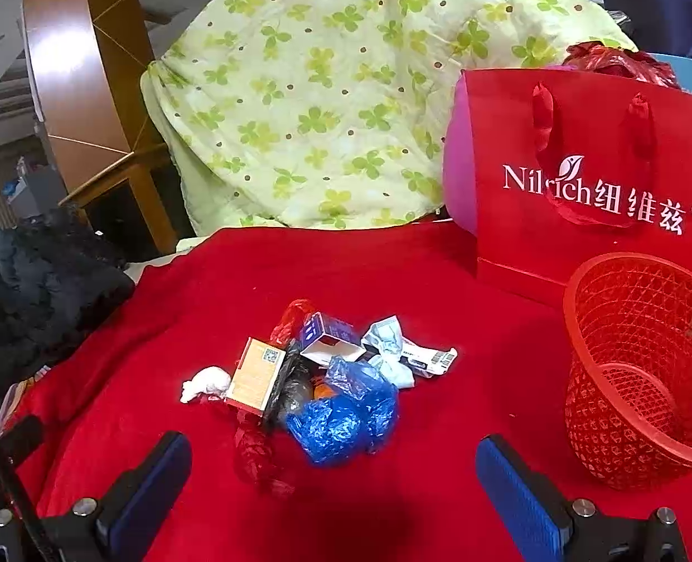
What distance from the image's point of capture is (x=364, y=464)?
30.3 centimetres

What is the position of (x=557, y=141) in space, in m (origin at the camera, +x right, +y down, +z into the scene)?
(0.257, -0.181, 0.336)

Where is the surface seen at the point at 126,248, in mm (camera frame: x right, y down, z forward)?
(-813, -149, 1093)

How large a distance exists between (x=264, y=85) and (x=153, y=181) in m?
0.501

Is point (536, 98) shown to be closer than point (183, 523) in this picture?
No

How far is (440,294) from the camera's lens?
1.765ft

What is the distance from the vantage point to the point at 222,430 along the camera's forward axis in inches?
15.49

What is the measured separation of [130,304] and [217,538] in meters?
0.696

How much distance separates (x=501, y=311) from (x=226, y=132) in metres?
1.021

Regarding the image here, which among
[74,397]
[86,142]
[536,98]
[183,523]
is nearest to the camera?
[183,523]

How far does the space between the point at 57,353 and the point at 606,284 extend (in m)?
0.983

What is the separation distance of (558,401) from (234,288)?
66.8 cm

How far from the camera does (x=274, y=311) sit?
625 millimetres

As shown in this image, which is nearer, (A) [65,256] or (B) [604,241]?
(B) [604,241]

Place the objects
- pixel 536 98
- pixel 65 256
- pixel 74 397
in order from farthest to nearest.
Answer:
pixel 65 256 > pixel 74 397 > pixel 536 98

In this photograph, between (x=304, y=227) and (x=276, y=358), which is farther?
(x=304, y=227)

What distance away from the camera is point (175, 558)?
0.778 feet

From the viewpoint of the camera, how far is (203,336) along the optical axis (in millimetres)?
617

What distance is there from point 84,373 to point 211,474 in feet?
1.513

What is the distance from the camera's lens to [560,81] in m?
0.293

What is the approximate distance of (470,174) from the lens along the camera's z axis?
625 millimetres

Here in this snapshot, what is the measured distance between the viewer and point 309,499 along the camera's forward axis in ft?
0.908

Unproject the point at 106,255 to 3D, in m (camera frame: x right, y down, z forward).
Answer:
(-0.766, -0.114, 0.911)
